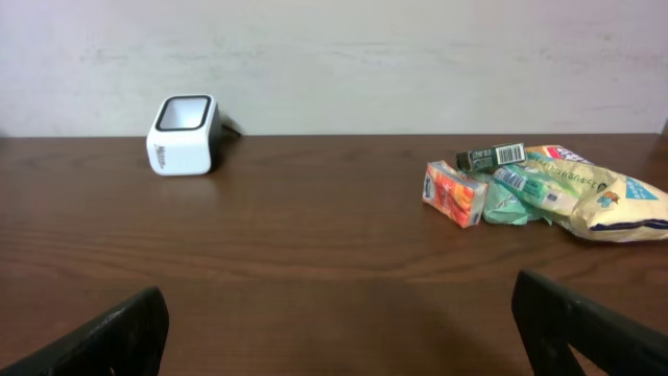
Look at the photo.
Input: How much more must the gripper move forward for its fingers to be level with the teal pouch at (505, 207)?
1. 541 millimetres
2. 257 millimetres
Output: 2
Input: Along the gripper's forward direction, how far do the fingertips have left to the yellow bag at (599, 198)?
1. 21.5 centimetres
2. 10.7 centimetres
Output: 1
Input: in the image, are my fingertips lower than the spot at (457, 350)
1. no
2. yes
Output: 1
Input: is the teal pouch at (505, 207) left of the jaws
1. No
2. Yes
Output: 1
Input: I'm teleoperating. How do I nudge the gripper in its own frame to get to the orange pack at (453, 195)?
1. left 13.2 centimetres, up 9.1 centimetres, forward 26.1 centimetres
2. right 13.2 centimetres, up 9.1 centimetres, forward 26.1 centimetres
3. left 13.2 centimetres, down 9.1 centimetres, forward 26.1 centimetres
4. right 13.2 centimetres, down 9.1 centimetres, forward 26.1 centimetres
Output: 4
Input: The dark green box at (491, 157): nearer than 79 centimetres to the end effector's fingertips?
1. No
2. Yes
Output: 2
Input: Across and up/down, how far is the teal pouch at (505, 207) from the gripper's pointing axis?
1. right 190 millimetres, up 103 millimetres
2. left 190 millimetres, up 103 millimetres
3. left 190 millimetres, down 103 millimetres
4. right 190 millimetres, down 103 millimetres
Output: 4
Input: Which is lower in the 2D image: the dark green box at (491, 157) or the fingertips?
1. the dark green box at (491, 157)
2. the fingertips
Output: 2
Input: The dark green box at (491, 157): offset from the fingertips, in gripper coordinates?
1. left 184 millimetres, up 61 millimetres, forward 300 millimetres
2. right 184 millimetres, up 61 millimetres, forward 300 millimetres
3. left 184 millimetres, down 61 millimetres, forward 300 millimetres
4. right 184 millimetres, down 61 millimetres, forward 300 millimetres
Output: 4
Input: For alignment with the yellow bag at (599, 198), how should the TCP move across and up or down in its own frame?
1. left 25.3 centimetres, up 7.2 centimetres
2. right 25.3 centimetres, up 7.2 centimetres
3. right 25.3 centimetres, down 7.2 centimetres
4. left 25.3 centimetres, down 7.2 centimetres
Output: 3
